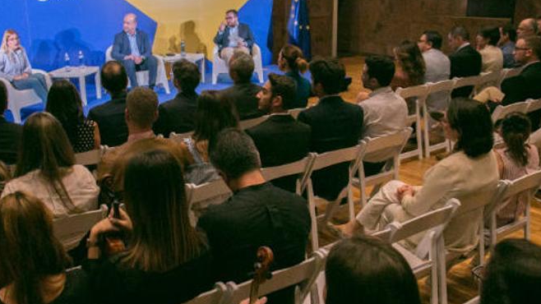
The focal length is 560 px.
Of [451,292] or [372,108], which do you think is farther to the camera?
[372,108]

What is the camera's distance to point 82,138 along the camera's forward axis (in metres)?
3.78

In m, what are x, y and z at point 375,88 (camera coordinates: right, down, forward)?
(0.87, -0.53, 4.63)

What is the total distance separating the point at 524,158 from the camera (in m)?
3.65

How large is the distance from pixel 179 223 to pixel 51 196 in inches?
44.6

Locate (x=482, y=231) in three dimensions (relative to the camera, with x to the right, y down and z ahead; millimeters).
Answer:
(1214, 454, 3239)

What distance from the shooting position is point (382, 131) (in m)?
4.41

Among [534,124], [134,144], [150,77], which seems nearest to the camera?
[134,144]

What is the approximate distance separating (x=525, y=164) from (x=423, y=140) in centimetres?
263

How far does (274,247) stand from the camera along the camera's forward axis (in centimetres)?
230

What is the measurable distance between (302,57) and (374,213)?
2.37 metres

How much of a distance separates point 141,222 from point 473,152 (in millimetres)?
1873

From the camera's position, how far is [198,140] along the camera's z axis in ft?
11.1

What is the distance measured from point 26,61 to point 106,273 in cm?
617

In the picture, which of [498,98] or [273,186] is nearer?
[273,186]

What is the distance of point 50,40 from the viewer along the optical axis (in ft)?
26.1

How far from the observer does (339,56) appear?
1275cm

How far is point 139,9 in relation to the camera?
28.1 feet

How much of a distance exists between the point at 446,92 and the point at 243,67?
95.9 inches

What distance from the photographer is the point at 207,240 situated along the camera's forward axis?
88.5 inches

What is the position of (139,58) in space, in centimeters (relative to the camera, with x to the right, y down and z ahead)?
(-193, -137, 816)

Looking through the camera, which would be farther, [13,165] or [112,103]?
[112,103]

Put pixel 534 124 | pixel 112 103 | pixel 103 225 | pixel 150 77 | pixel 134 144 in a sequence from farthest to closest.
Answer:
1. pixel 150 77
2. pixel 534 124
3. pixel 112 103
4. pixel 134 144
5. pixel 103 225
